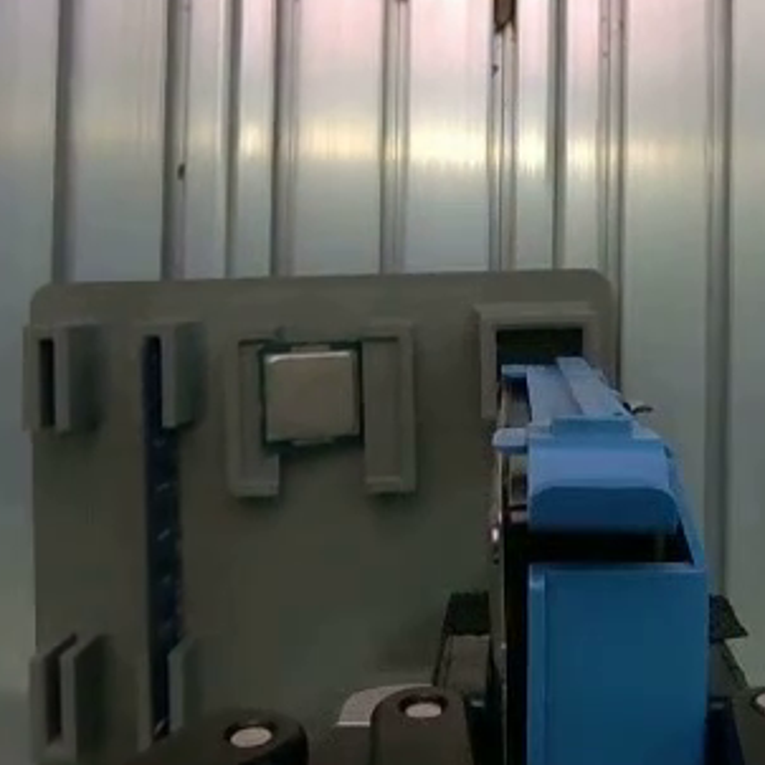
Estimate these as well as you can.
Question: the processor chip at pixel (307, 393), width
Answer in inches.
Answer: 1.3 in.

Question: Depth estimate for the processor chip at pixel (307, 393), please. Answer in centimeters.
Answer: 34.7 cm.

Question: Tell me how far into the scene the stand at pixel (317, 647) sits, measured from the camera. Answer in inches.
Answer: 14.0 in.

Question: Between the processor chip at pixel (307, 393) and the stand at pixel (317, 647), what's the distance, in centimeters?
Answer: 9.1 cm.

